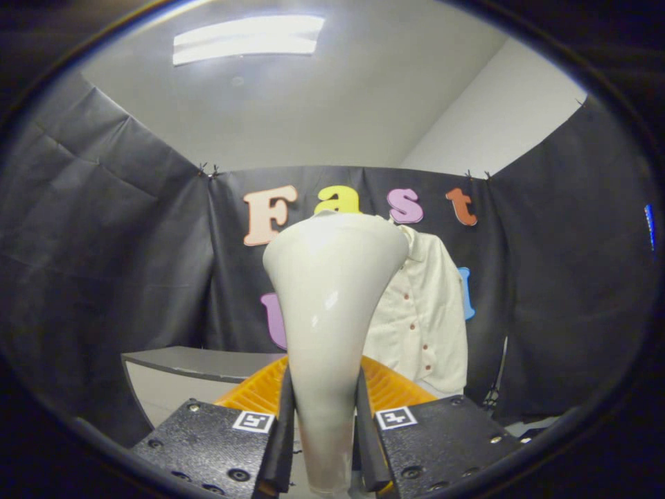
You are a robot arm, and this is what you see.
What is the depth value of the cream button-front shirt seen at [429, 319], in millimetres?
Approximately 553 millimetres.
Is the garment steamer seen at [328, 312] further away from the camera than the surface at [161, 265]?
No
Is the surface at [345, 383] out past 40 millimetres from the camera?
Yes
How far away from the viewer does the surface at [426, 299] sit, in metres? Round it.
Approximately 0.58 metres.
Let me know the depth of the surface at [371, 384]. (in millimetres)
I'd estimate 96 millimetres.
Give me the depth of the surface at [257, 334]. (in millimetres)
Maybe 848 millimetres.
